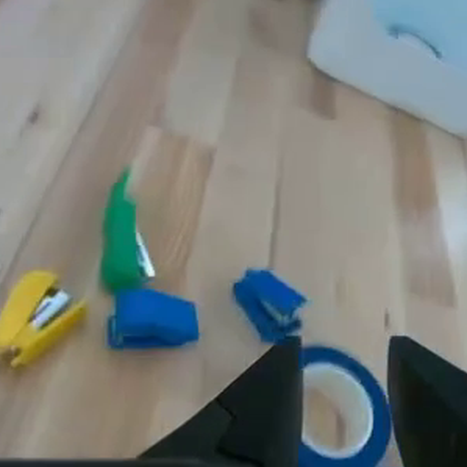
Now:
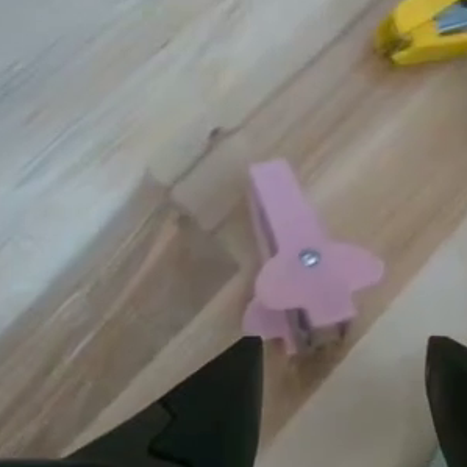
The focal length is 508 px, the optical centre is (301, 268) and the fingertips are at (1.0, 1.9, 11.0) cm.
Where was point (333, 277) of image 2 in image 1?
out of view
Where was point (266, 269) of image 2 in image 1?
out of view
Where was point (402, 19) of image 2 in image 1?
out of view
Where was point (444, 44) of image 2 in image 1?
[48, 333]
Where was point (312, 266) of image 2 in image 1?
out of view
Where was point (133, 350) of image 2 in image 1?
out of view
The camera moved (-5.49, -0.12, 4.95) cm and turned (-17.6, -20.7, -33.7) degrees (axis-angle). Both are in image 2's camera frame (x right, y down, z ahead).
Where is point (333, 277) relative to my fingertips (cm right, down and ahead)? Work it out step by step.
Match in image 1: out of view, so can't triangulate
Depth by eye: about 12.8 cm
Right of the camera = (x - centre x) * depth / focal length = (333 - 301) * 12.8 / 508 = 0.8 cm
Down from the camera = (y - centre y) * depth / focal length = (277 - 268) * 12.8 / 508 = 0.2 cm
From the fingertips = (right, down, depth) - fingertips = (0.8, 0.2, 12.8) - (1.0, 1.9, 11.0) = (-0.2, -1.7, 1.8) cm
Between the fingers? no
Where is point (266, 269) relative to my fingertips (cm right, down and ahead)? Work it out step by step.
Match in image 1: out of view, so can't triangulate
Depth by eye: about 12.8 cm
Right of the camera = (x - centre x) * depth / focal length = (266 - 301) * 12.8 / 508 = -0.9 cm
Down from the camera = (y - centre y) * depth / focal length = (269 - 268) * 12.8 / 508 = 0.0 cm
From the fingertips = (right, down, depth) - fingertips = (-0.9, 0.0, 12.8) - (1.0, 1.9, 11.0) = (-1.9, -1.9, 1.8) cm
Between the fingers? no
